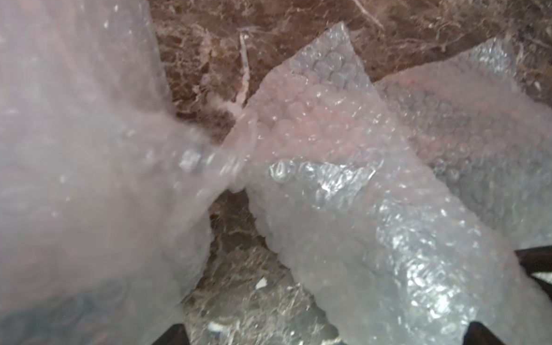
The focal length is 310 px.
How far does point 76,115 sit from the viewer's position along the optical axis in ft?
0.336

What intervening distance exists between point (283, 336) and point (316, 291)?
0.031 meters

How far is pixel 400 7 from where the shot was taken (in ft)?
0.757

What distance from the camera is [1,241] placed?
3.41 inches

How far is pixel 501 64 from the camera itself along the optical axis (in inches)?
9.51

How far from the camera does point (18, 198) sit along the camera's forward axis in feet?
0.294

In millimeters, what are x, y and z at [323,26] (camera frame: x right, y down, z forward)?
(34, -95, 213)

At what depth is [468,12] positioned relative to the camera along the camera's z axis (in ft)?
0.806

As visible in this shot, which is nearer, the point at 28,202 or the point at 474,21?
the point at 28,202

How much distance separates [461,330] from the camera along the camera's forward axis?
0.414ft

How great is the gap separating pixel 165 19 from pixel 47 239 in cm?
14.2

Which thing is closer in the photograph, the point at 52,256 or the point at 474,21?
the point at 52,256

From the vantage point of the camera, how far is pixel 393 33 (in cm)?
22.5

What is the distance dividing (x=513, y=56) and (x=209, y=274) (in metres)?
0.295

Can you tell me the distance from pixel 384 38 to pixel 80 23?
0.188 m

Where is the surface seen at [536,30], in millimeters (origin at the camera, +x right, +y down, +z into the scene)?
(249, -127, 261)

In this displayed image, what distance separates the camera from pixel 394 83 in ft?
0.702

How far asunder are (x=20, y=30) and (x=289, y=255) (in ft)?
0.429

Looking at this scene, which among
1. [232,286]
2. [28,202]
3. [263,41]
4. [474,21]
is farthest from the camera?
[474,21]

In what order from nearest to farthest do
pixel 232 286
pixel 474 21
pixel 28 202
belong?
pixel 28 202 < pixel 232 286 < pixel 474 21

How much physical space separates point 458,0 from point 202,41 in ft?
0.710

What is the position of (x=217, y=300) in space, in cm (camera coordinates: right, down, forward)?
(-2.9, 6.2, 17.2)
